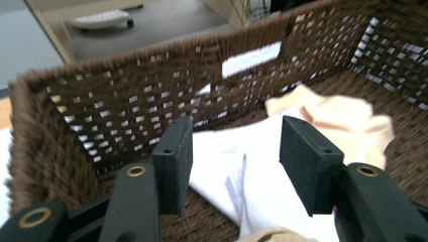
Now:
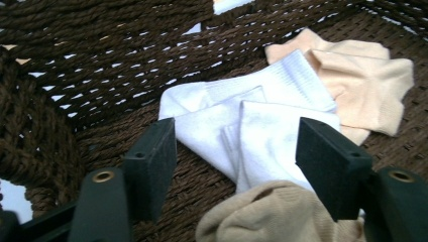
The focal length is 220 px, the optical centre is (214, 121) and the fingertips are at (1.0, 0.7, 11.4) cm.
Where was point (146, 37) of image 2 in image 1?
[166, 97]
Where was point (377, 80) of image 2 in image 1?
[361, 133]
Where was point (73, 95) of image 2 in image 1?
[100, 142]
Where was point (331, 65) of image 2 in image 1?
[322, 119]
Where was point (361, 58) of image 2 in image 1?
[348, 113]
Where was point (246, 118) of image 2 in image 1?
[249, 168]
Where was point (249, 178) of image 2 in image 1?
[251, 223]
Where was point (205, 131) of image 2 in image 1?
[213, 177]
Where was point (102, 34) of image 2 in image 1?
[132, 96]
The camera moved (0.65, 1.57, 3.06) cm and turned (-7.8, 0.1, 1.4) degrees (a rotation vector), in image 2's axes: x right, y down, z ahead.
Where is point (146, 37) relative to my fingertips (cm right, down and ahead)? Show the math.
Same point in image 1: (166, 97)
Lens distortion: small
Corrected for the turn = (166, 97) rotated by (7.8, -0.1, -1.4) degrees = (163, 67)
Shift in y = 67 - 37 = 30 px
Pixels from centre = 67 - 121 = -54 px
Depth = (focal length × move down - pixels from centre × move ahead) / shift = (220 × 1.57 - (-54) × 3.06) / 30 = (345.4 - (-165.24)) / 30 = 510.64 / 30 = 17.0 cm
Right of the camera = (x - centre x) × depth / focal length = (146 - 214) × 17.0 / 220 = -5.3 cm
Down from the camera = (y - centre y) × depth / focal length = (37 - 121) × 17.0 / 220 = -6.5 cm
From the fingertips = (right, down, depth) - fingertips = (-5.3, -6.5, 17.0) - (1.0, 0.7, 11.4) = (-6.3, -7.2, 5.6) cm
Would closing now pinch that exact spot? no
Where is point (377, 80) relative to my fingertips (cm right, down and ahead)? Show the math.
Same point in image 1: (361, 133)
Lens distortion: small, but the point shifts too little to triangulate reliably
Estimated depth ≈ 19.6 cm
Right of the camera ≈ 14.7 cm
Down from the camera ≈ -3.7 cm
From the fingertips = (right, down, depth) - fingertips = (14.7, -3.7, 19.6) - (1.0, 0.7, 11.4) = (13.7, -4.4, 8.2) cm
Would closing now pinch that exact spot? no
